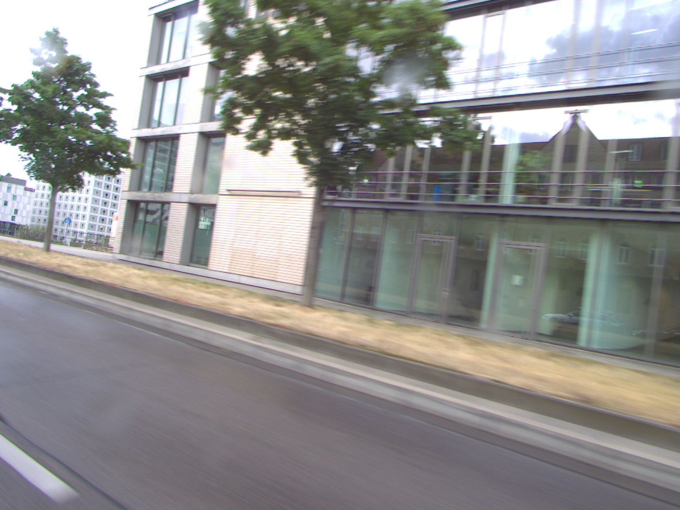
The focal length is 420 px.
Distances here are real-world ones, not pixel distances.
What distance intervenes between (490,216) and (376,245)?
680 cm

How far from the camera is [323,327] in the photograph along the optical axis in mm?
7125

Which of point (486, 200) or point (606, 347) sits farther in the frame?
point (486, 200)

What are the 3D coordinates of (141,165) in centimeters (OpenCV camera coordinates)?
(-1010, -435, 2189)

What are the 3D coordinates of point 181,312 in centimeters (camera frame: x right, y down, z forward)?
(-293, 103, 786)

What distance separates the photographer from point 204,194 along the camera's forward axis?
22.5m

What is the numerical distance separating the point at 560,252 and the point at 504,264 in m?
2.30

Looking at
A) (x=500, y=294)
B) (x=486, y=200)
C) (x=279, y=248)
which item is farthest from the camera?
(x=279, y=248)

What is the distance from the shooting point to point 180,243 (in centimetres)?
2260

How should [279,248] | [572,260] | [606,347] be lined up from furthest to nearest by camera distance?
1. [279,248]
2. [572,260]
3. [606,347]

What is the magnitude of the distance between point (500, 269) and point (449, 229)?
303 centimetres

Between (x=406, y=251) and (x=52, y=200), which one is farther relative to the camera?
(x=52, y=200)

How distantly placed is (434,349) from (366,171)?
18.4 feet

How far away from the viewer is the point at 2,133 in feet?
63.9

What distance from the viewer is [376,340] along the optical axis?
6.48m

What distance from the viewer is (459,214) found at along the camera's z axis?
14.9 m

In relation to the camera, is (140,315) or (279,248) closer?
(140,315)

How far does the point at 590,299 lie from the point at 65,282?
47.5ft

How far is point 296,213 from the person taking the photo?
60.6ft

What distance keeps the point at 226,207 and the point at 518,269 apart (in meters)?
13.7

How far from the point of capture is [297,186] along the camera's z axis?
18609mm

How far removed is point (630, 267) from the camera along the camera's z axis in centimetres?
1386

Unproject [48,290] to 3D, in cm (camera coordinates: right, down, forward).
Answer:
(-655, 77, 965)
